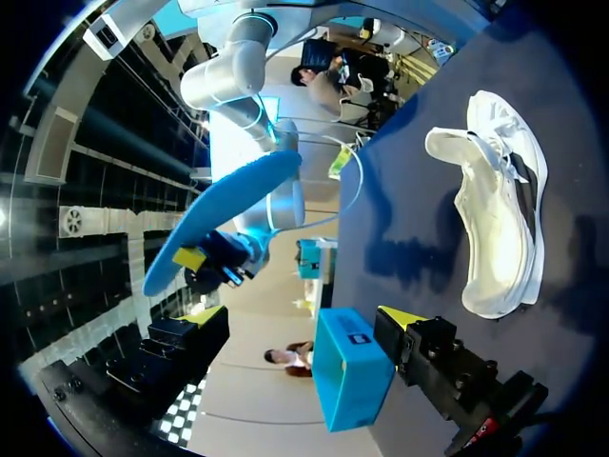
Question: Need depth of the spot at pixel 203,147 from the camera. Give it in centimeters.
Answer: The camera sees the spot at pixel 203,147 at a depth of 559.0 cm.

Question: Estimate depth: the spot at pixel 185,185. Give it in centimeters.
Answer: Looking through the camera, the spot at pixel 185,185 is about 522.2 cm away.

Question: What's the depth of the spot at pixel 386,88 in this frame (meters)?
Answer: From the viewpoint of this photo, the spot at pixel 386,88 is 1.551 m away.

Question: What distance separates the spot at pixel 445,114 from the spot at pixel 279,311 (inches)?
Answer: The spot at pixel 445,114 and the spot at pixel 279,311 sit about 110.9 in from each other.

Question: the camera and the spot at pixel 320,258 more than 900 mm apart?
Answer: Yes.

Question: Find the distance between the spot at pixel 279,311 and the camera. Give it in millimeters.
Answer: The range from the camera to the spot at pixel 279,311 is 2671 mm.

